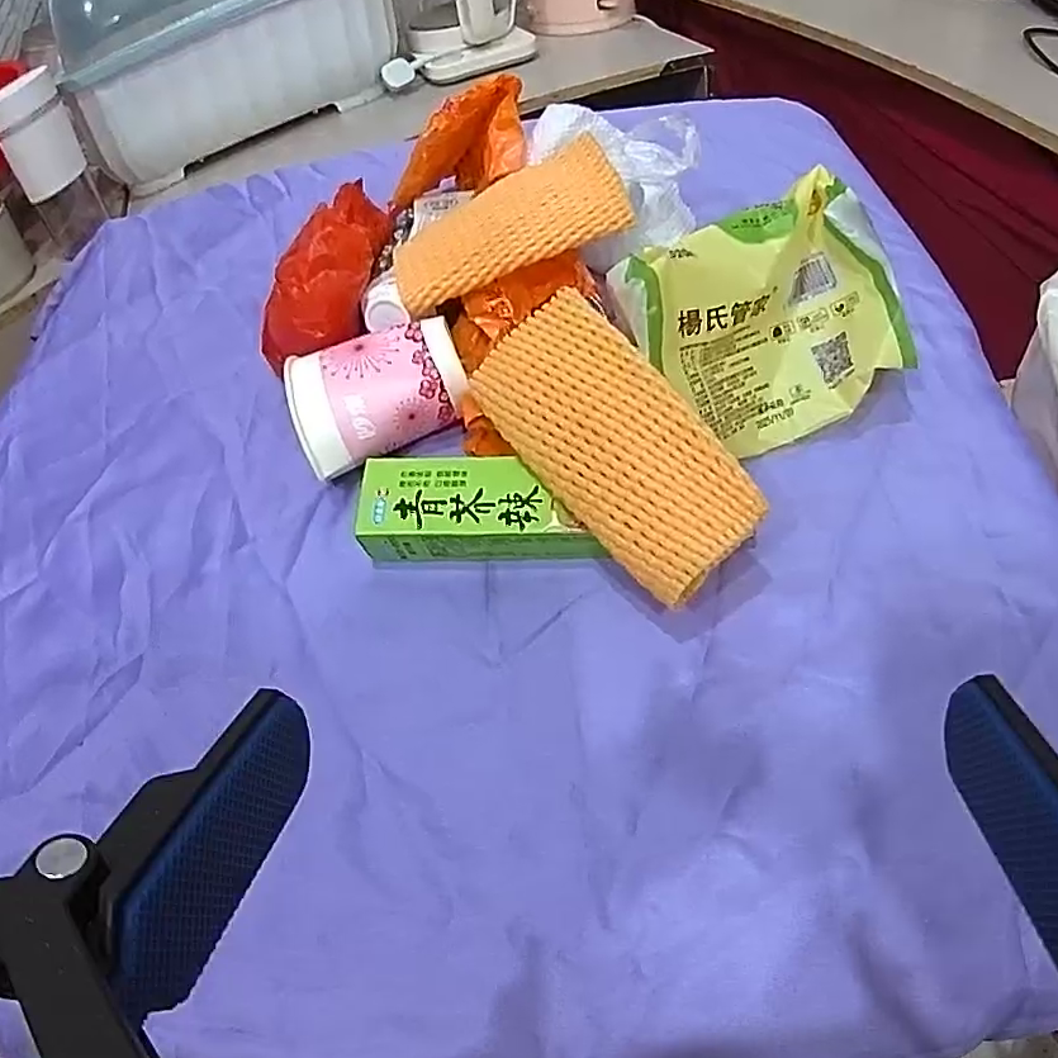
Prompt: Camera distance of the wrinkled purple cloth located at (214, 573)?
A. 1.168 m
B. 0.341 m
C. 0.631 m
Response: B. 0.341 m

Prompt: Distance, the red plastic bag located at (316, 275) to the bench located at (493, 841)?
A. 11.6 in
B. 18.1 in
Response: A. 11.6 in

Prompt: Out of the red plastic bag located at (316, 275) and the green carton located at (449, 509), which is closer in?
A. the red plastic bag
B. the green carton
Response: B. the green carton

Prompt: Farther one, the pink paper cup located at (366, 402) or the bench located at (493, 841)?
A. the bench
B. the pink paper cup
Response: B. the pink paper cup

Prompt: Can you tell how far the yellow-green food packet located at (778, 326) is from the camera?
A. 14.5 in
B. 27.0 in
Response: A. 14.5 in

